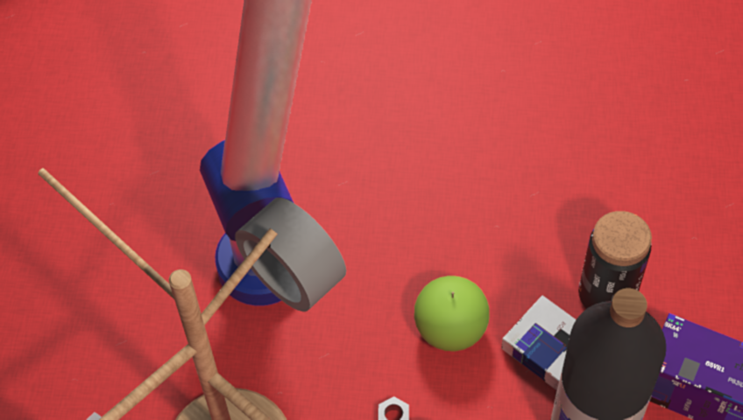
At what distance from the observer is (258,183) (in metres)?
1.37

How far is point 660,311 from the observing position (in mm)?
1530

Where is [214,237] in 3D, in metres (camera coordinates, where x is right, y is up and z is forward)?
(-0.183, -0.032, 1.593)

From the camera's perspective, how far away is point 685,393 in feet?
4.66

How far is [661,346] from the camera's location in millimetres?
1239

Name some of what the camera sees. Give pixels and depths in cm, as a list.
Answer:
- box [541, 340]: 148.6 cm
- jar [614, 257]: 141.5 cm

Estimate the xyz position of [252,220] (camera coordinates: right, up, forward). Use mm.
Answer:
(-109, -10, 1261)

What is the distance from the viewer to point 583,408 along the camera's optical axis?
1293mm

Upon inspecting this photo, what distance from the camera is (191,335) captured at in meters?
1.20

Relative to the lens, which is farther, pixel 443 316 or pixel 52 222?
pixel 52 222

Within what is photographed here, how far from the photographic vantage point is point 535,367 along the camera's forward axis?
4.852 ft

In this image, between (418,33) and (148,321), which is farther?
(418,33)

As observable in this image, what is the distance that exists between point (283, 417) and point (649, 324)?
1.422 ft

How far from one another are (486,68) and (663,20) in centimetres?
24.0

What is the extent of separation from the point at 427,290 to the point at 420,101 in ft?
1.00

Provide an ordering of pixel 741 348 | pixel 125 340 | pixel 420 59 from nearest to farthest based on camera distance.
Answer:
pixel 741 348 → pixel 125 340 → pixel 420 59

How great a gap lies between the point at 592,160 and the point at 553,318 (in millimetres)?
234

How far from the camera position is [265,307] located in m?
1.54
